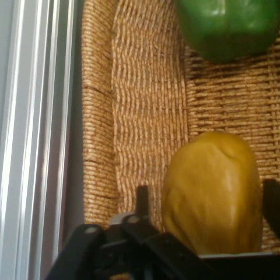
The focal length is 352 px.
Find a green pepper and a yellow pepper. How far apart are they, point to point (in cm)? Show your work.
Green pepper: pixel (228, 24), depth ≈ 20.2 cm
Yellow pepper: pixel (213, 189), depth ≈ 18.7 cm
Gap in the image plane ≈ 9.3 cm
Depth gap = 20.2 − 18.7 = 1.5 cm
Straight-line distance = √(gap in the image plane² + depth gap²) = √(9.3² + 1.5²) = 9.4 cm
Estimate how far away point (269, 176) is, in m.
0.23
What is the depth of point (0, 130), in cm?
45.3
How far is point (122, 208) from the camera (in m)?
0.22
